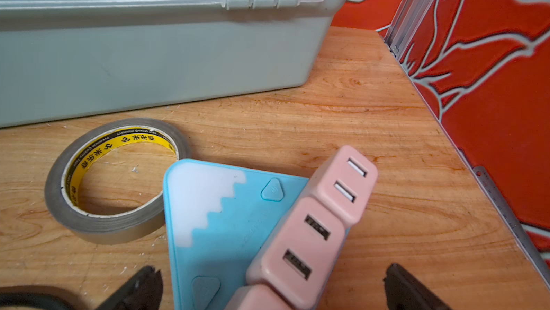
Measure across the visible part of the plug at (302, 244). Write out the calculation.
Physical size: about 3.9 cm
Edge pixels: (278, 292), (323, 206)
Size in the image = sqrt((323 - 278)^2 + (292 - 206)^2) = 97 px
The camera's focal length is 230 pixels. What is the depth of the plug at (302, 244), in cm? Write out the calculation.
Depth = focal length * physical size / size in the image = 230 * 3.9 / 97 = 9.2 cm
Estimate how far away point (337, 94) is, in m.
0.30
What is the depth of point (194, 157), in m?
0.21
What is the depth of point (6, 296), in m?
0.14
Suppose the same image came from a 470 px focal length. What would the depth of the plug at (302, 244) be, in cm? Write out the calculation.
Depth = focal length * physical size / size in the image = 470 * 3.9 / 97 = 18.9 cm
